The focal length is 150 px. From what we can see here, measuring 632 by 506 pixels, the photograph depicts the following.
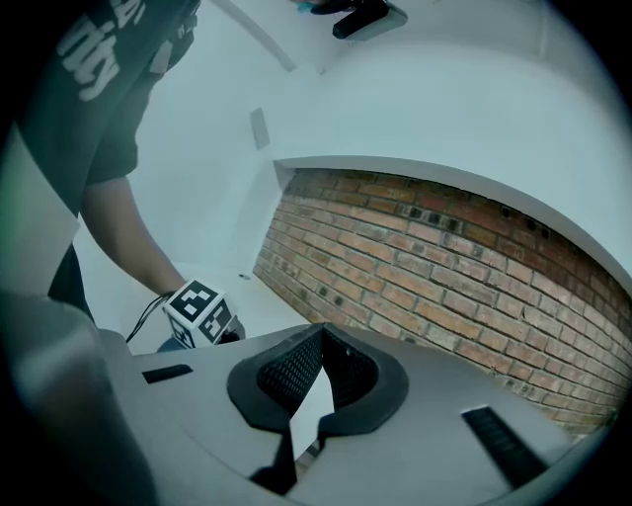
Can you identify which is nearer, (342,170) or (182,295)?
(182,295)

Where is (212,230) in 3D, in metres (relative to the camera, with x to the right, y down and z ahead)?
(-0.509, -0.106, 0.631)

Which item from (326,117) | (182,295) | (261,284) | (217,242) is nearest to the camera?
(182,295)

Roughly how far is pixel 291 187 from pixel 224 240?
45.6cm

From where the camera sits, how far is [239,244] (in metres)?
0.737

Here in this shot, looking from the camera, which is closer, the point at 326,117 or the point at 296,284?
the point at 326,117

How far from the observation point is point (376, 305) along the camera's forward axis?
47.3 cm

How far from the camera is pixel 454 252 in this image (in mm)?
364

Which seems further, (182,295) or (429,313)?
(429,313)

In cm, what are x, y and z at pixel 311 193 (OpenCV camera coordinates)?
(-3.5, -29.1, 70.1)

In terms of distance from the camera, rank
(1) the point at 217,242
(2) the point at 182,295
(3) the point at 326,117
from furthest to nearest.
(1) the point at 217,242 → (3) the point at 326,117 → (2) the point at 182,295

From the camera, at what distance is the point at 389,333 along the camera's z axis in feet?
1.418

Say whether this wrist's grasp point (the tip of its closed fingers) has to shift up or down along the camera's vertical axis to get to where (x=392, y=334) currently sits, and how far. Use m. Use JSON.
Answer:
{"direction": "down", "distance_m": 0.214}

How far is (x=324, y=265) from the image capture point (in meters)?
0.607

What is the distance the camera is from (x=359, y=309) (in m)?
0.501

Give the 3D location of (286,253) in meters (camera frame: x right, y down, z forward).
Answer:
(-0.157, 0.003, 0.730)

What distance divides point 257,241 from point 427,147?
2.735ft

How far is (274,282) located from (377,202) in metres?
0.611

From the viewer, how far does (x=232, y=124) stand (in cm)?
52.5

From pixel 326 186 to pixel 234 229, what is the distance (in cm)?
50.1

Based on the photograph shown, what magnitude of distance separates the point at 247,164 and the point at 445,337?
1047 millimetres

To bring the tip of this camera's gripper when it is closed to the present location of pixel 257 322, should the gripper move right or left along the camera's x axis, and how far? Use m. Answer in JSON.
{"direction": "left", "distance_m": 0.206}

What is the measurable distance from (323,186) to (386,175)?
28.6 centimetres

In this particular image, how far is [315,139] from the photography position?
1.612 ft

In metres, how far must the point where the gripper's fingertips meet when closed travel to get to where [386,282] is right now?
0.433

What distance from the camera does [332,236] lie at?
1.986 feet

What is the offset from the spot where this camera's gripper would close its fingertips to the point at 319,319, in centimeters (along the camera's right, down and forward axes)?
(1.0, 21.9, 47.3)
